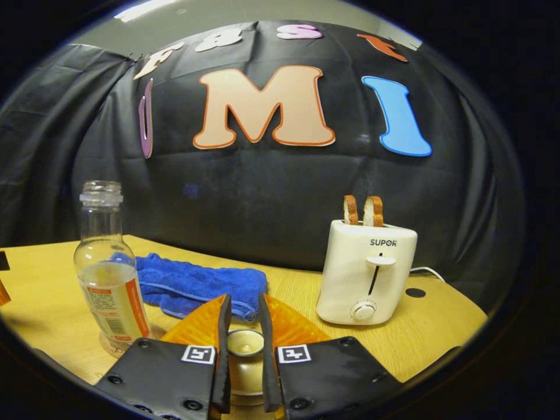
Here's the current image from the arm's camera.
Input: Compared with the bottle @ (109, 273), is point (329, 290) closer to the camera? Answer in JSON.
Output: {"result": false}
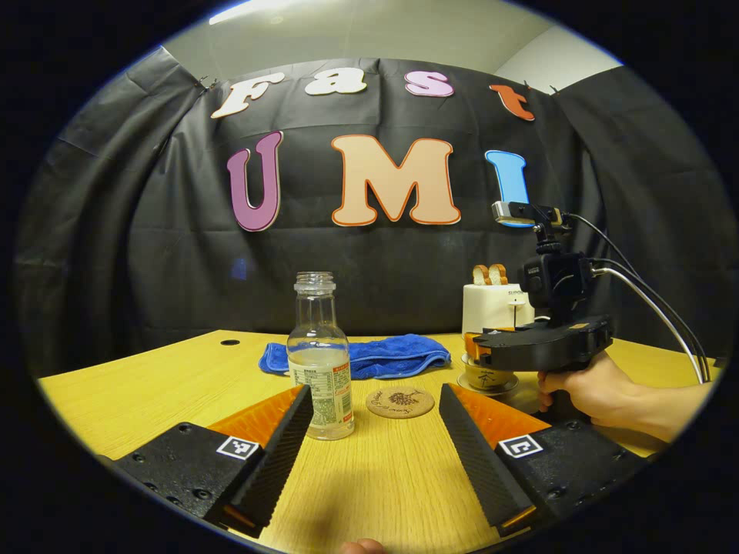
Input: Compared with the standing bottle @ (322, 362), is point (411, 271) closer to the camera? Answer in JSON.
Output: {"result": false}
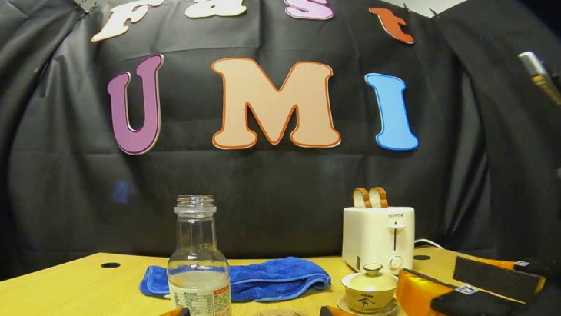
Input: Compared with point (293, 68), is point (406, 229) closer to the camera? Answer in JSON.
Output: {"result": true}
